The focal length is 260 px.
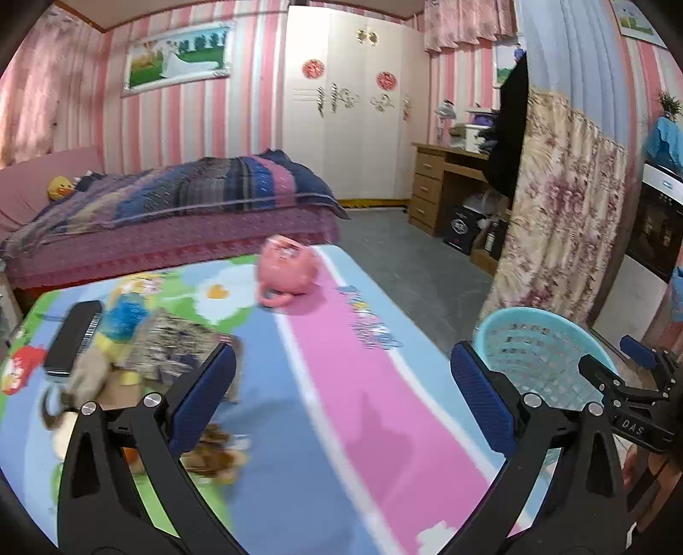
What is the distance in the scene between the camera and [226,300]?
36.0cm

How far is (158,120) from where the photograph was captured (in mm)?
2010

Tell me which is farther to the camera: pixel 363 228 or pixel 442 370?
pixel 363 228

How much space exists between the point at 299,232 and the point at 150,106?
2.652 metres

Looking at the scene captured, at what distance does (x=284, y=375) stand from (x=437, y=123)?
2867 millimetres

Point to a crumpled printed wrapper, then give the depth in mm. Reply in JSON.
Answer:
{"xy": [179, 341], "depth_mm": 222}

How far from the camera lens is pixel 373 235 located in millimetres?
2010

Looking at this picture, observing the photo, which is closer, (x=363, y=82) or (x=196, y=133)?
(x=363, y=82)

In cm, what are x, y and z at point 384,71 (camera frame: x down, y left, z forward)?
(-202.4, -43.8, 208.2)

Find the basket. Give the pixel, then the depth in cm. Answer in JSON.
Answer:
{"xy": [534, 341], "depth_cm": 34.4}

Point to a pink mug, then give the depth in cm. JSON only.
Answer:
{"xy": [286, 269], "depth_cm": 34.8}

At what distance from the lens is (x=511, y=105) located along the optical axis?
2.975ft

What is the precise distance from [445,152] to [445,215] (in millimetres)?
514

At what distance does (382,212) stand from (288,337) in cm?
243.9

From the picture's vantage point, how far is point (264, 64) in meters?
2.155

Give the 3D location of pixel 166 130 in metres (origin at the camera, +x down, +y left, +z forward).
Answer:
(-1.546, 1.918, 2.118)

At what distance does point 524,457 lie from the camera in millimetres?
41

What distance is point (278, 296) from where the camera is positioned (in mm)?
366

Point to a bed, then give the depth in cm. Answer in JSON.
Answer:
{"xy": [170, 213], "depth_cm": 89.4}

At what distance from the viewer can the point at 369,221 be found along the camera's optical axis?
2312 millimetres

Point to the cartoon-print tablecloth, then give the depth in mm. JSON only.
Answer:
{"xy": [341, 384], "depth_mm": 250}
